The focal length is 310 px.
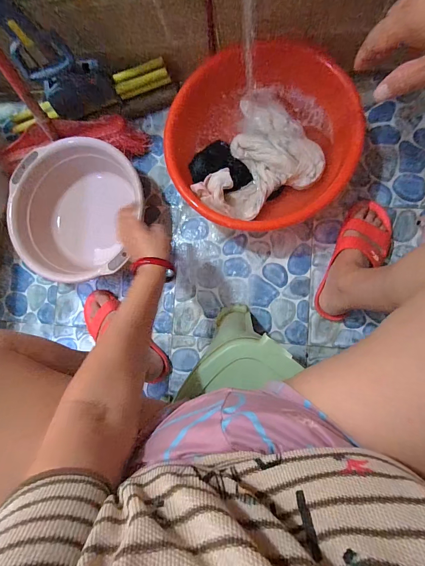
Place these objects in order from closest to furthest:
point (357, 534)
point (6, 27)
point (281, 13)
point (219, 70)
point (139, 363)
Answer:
point (357, 534), point (139, 363), point (6, 27), point (281, 13), point (219, 70)

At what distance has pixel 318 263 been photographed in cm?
66.4

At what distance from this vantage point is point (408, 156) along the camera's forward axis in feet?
2.13

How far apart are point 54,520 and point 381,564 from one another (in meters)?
0.20

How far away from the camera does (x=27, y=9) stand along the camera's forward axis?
0.50 m

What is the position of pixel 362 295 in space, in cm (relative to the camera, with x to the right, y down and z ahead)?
(23.3, 1.9, 47.7)

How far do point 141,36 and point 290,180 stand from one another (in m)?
0.41

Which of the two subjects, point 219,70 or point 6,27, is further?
point 219,70

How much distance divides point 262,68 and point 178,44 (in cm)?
17.8

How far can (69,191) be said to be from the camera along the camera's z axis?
2.462ft

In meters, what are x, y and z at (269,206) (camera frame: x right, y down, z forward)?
(0.120, -0.160, 0.645)

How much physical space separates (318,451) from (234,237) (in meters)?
0.51

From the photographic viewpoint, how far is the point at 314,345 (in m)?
0.65

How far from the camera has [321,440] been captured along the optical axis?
0.28 m

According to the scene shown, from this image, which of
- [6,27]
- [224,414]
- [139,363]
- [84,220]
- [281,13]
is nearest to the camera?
[224,414]

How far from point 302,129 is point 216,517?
26.27 inches

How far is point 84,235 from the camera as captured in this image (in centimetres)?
79.7

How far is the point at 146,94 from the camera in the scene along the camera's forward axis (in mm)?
709

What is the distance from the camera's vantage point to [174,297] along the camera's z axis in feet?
2.34

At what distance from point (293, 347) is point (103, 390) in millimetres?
433

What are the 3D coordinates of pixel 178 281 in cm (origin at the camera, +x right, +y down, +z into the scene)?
(-7.9, -0.4, 71.2)

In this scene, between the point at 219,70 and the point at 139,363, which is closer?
the point at 139,363

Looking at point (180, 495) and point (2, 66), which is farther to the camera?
point (2, 66)
